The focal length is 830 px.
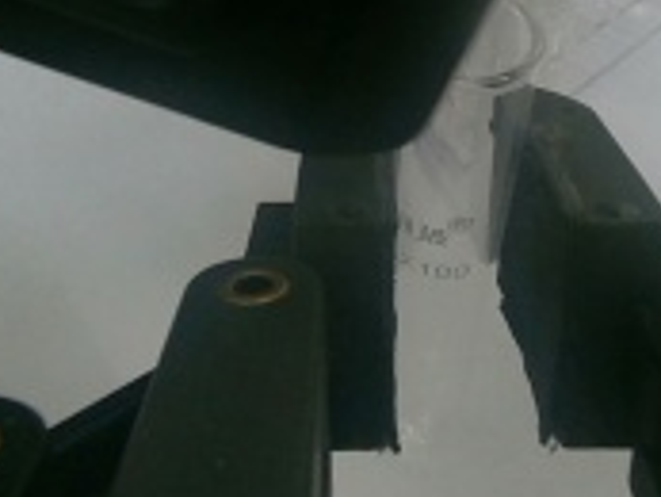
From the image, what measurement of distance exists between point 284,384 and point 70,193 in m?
0.22

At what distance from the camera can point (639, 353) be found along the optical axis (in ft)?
0.26

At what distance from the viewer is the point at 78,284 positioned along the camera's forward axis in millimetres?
246

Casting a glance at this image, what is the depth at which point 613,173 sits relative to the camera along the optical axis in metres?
0.08

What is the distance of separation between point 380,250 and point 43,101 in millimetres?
251

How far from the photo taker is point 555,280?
7.9 cm

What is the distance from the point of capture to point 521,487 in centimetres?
20.3

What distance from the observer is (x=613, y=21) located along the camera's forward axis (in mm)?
296

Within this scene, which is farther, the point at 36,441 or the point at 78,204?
the point at 78,204

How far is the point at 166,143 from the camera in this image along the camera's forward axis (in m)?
0.28

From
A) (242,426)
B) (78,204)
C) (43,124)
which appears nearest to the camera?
(242,426)

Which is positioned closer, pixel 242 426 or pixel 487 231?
pixel 242 426

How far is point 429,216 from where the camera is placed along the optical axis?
0.09 meters

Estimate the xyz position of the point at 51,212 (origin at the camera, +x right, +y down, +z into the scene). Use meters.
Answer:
(-0.086, -0.012, 0.265)

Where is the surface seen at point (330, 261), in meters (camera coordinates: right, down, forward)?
(0.000, 0.001, 0.078)

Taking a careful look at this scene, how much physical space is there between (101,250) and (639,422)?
0.20 meters

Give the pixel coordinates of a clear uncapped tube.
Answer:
[445, 189]
